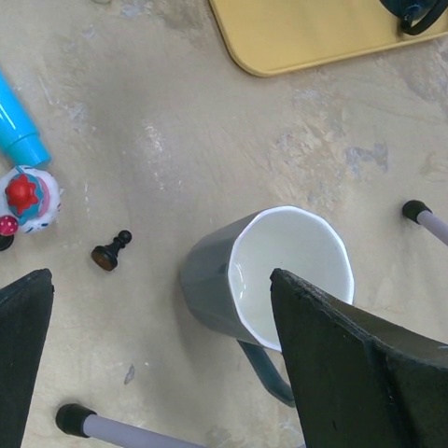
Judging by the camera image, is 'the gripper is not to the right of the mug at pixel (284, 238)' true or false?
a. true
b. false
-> a
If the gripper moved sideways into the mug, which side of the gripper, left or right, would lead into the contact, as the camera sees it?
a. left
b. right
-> b
